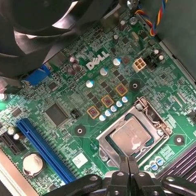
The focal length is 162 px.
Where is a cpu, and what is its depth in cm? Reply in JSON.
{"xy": [131, 138], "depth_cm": 16.0}
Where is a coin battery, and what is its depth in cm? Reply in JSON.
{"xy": [33, 163], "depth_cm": 15.6}
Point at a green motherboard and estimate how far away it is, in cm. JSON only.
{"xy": [67, 93], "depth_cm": 16.5}
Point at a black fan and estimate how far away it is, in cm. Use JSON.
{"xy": [47, 24], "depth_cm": 8.5}
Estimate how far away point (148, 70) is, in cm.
16.9
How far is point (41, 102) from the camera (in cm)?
16.4
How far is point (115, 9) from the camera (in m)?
0.137
